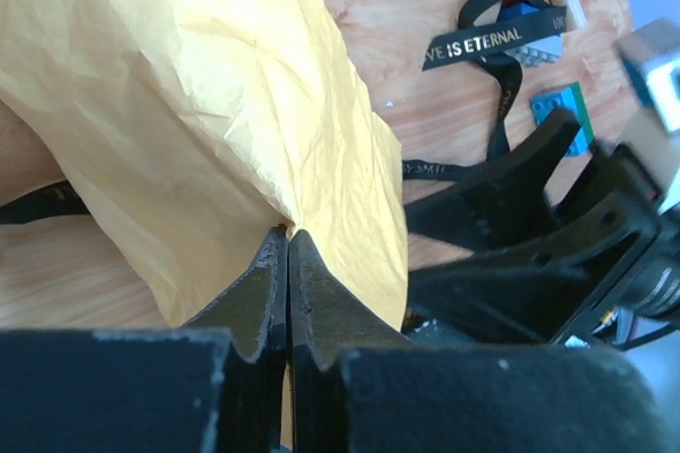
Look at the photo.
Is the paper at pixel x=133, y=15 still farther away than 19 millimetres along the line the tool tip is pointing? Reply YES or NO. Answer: YES.
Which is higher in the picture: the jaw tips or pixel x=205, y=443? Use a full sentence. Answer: The jaw tips are higher in the picture.
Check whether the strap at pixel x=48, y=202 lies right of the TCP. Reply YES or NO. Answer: NO.
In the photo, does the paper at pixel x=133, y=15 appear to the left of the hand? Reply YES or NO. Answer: YES.
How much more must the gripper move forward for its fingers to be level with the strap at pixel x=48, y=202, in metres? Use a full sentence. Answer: Ignoring sideways offset, the strap at pixel x=48, y=202 is ahead of the fingertips along the gripper's pointing direction by 0.058 metres.
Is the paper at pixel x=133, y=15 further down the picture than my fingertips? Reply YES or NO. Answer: NO.
